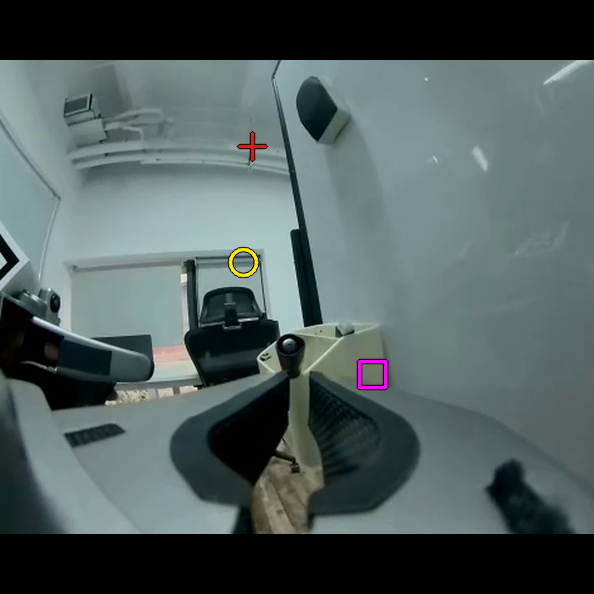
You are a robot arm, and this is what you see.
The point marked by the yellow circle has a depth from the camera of 2.0 meters.
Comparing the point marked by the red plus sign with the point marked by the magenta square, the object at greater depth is the point marked by the red plus sign.
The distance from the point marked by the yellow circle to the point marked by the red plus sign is 1.3 meters.
